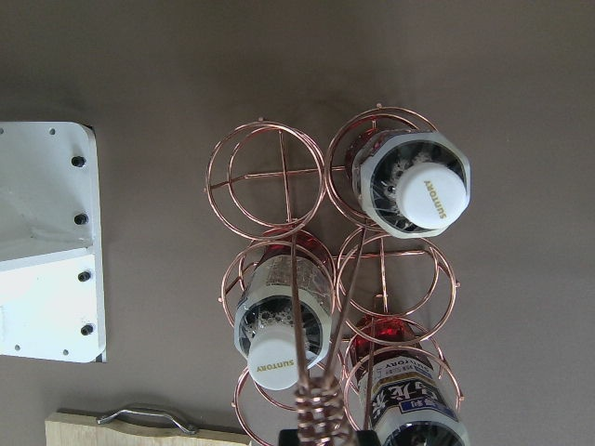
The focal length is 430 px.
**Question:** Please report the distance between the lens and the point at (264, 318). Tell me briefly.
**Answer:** It's 24.8 cm away.

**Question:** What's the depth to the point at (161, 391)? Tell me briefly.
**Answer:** 48.3 cm from the camera.

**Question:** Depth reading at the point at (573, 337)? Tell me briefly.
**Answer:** 41.3 cm.

